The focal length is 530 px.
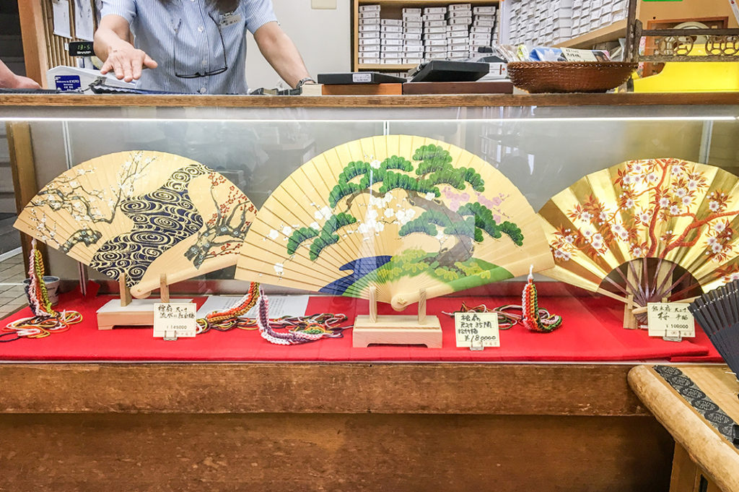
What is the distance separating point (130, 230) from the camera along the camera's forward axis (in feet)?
5.06

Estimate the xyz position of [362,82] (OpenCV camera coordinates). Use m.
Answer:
(-0.02, -0.43, 1.42)

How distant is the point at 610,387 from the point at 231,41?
202cm

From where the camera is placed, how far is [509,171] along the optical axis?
165 cm

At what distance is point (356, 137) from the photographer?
61.1 inches

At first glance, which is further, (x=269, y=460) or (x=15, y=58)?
(x=15, y=58)

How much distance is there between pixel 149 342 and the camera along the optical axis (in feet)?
4.77

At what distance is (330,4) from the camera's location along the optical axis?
15.0 ft

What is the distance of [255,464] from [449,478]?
539mm

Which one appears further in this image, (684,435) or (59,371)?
(59,371)

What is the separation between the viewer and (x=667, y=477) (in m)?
1.50

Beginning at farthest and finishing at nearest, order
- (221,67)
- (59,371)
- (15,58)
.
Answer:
(15,58), (221,67), (59,371)

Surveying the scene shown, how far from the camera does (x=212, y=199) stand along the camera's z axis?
1535 millimetres

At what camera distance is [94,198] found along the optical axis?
60.4 inches

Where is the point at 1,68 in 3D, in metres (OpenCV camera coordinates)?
(-1.19, -0.57, 1.73)

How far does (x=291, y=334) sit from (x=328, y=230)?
0.30m

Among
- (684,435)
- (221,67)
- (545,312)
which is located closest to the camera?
(684,435)

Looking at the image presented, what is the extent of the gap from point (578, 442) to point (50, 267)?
1.79m

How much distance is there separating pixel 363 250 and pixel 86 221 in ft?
2.65

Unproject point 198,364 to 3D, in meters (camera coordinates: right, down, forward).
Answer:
(-0.43, 0.30, 1.35)

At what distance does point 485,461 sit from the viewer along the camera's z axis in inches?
58.2

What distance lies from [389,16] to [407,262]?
150 inches

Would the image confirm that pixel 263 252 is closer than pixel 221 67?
Yes
